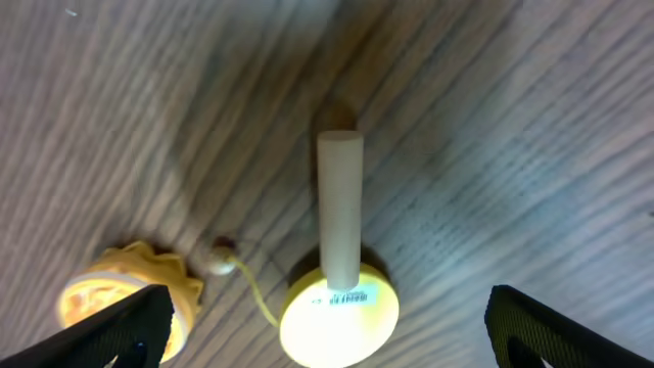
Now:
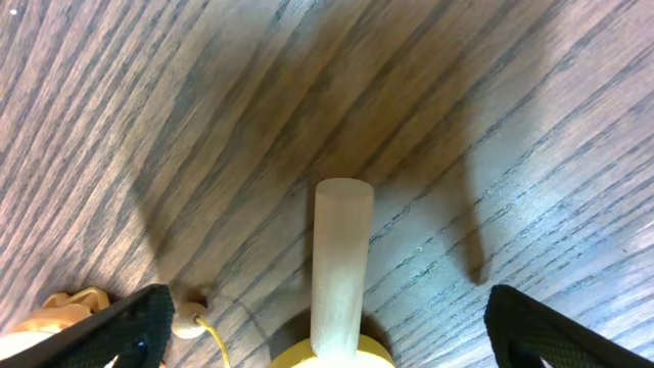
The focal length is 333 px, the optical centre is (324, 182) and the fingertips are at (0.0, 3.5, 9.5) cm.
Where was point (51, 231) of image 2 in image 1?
[105, 195]
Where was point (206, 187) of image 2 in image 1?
[229, 147]
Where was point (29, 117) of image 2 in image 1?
[85, 99]
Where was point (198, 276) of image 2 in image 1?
[226, 224]
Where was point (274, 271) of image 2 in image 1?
[287, 216]
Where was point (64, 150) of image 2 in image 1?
[114, 124]
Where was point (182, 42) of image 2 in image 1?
[205, 29]
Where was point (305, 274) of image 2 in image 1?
[313, 216]
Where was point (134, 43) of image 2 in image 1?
[167, 32]
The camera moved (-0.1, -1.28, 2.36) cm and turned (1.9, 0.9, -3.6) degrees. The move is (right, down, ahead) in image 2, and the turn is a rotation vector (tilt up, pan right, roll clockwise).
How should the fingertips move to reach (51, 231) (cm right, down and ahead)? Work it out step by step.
Match in image 1: (105, 195)
Lens distortion: small
With the camera's turn undone = (105, 195) rotated by (-1.9, -0.9, 3.6) degrees = (96, 192)
Disparity in x = 96 - 51 = 45 px
Pixels from centre = 96 - 324 = -228 px
Depth = (focal length × move right - pixels from centre × move ahead) / disparity = (333 × (-0.1) - (-228) × 2.36) / 45 = (-33.3 - (-538.08)) / 45 = 504.78 / 45 = 11.2 cm
Right of the camera = (x - centre x) × depth / focal length = (51 - 324) × 11.2 / 333 = -9.2 cm
Down from the camera = (y - centre y) × depth / focal length = (231 - 182) × 11.2 / 333 = 1.6 cm
From the fingertips = (right, down, depth) - fingertips = (-9.2, 1.6, 11.2) - (0.0, 3.5, 9.5) = (-9.2, -1.9, 1.7) cm
Would closing now pinch that exact spot? no
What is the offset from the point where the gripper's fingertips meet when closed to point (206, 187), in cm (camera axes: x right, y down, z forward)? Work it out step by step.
Match in image 1: (229, 147)
Lens distortion: small
With the camera's turn undone = (229, 147) rotated by (-1.9, -0.9, 3.6) degrees = (226, 152)
Disparity in y = 152 - 187 = -35 px
Pixels from centre = 152 - 182 = -30 px
Depth = (focal length × move down - pixels from centre × move ahead) / disparity = (333 × (-1.28) - (-30) × 2.36) / (-35) = (-426.24 - (-70.8)) / (-35) = -355.44 / (-35) = 10.2 cm
Right of the camera = (x - centre x) × depth / focal length = (206 - 324) × 10.2 / 333 = -3.6 cm
Down from the camera = (y - centre y) × depth / focal length = (187 - 182) × 10.2 / 333 = 0.2 cm
From the fingertips = (right, down, depth) - fingertips = (-3.6, 0.2, 10.2) - (0.0, 3.5, 9.5) = (-3.6, -3.3, 0.7) cm
Would closing now pinch that exact spot? no
